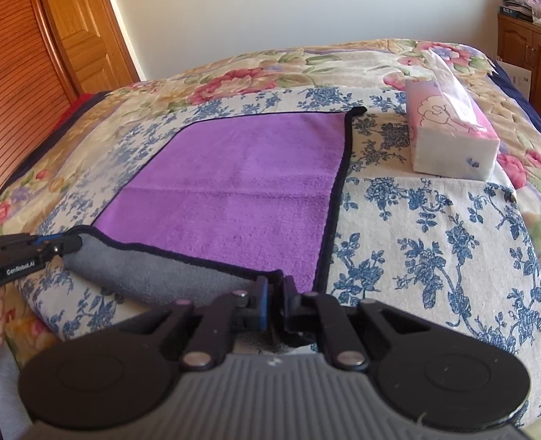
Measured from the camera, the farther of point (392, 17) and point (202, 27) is point (202, 27).
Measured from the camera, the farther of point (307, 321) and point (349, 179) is point (349, 179).
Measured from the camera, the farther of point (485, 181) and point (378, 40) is point (378, 40).
